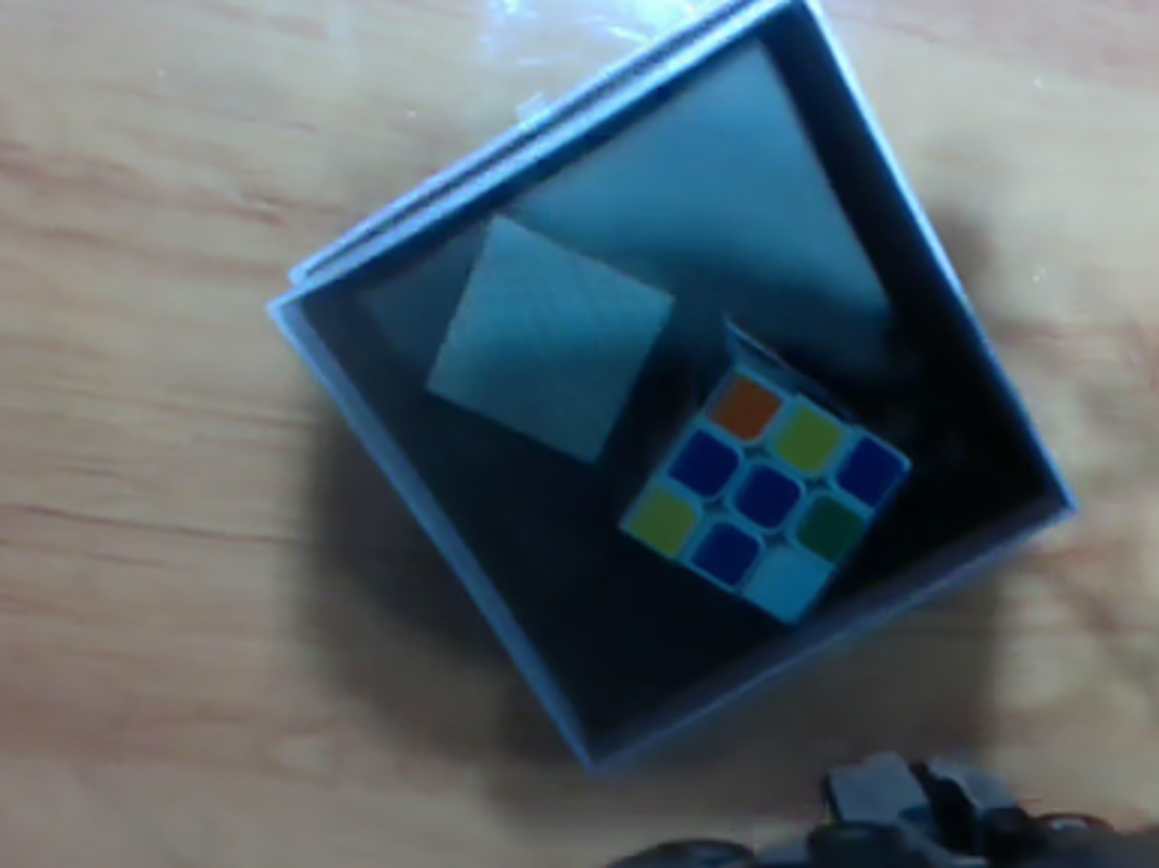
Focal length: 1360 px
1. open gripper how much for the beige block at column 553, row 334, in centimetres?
Around 4.8 cm, I'd say.
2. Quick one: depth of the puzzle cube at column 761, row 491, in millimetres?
It's roughly 351 mm from the lens.
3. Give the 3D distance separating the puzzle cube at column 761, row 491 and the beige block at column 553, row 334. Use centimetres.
Somewhere around 6.7 cm.
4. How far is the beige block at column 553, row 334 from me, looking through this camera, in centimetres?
Somewhere near 34.5 cm.
